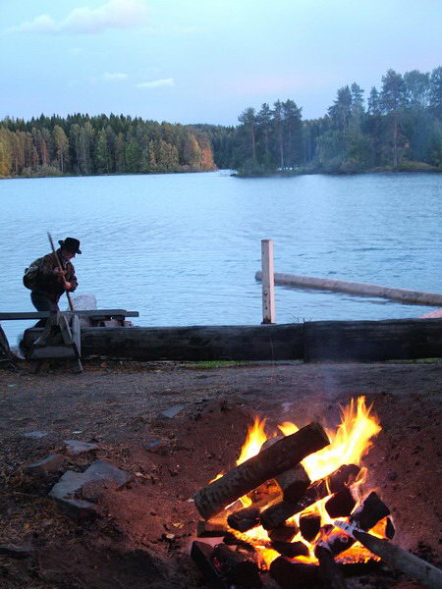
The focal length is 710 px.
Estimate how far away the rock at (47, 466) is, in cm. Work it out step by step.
Opposite edges: (27, 473), (64, 456)
Physical span ≈ 24.1 cm
Apparent span = √((64 − 27)² + (473 − 456)²) = 41 px
Distance = focal length × physical span / apparent span = 710 × 24.1 / 41 = 417.3 cm
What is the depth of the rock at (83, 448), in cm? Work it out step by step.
Opposite edges: (65, 447), (99, 447)
Physical span ≈ 22.1 cm
Apparent span = 99 − 65 = 34 px
Distance = focal length × physical span / apparent span = 710 × 22.1 / 34 = 461.5 cm
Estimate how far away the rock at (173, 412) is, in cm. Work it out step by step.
Opposite edges: (162, 417), (184, 405)
Physical span ≈ 18.9 cm
Apparent span = √((184 − 162)² + (417 − 405)²) = 25 px
Distance = focal length × physical span / apparent span = 710 × 18.9 / 25 = 536.8 cm
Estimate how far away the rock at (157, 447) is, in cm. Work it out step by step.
Opposite edges: (143, 446), (170, 446)
Physical span ≈ 17.9 cm
Apparent span = 170 − 143 = 27 px
Distance = focal length × physical span / apparent span = 710 × 17.9 / 27 = 470.7 cm
